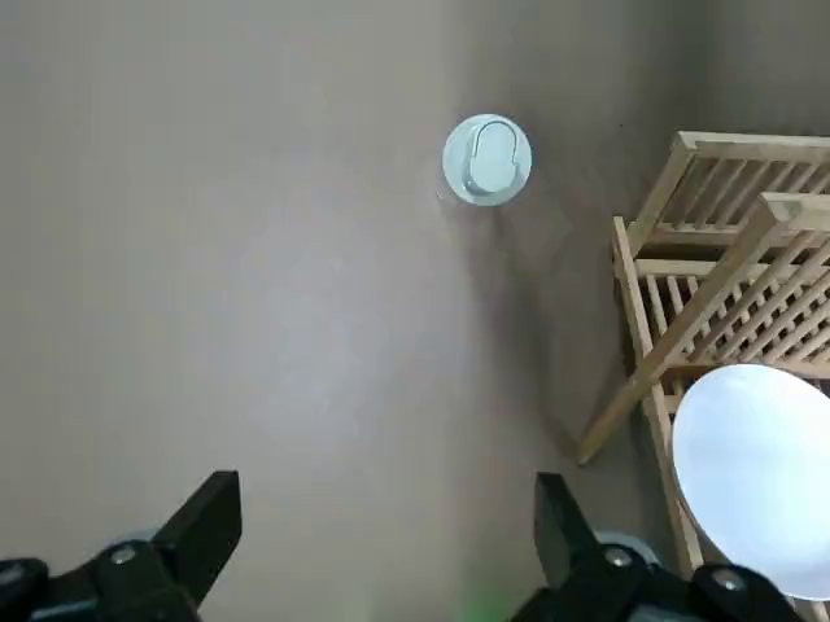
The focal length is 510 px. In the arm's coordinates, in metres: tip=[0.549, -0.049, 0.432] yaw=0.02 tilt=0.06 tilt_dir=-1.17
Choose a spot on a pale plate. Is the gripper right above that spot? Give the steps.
Pale plate: pixel (759, 480)
Where the gripper would land: (407, 293)
Gap right in the picture ≈ 0.301 m
Gap up in the picture ≈ -0.139 m
Picture right, in the arm's axes = (cos(yaw), sin(yaw)) = (cos(0.02), sin(0.02)) = (1.000, 0.020)
Picture up, in the arm's axes = (-sin(yaw), cos(yaw)) = (-0.020, 1.000)
Move = gap right · picture right + gap up · picture up = 0.301 · (1.000, 0.020) + (-0.139) · (-0.020, 1.000) = (0.304, -0.133) m
New position = tip + move = (0.549, -0.049) + (0.304, -0.133) = (0.853, -0.182) m
Length of the move = √(0.304² + (-0.133)²) = 0.332 m
Lined up (within 0.02 m)? 0.332 ≥ 0.02, so no
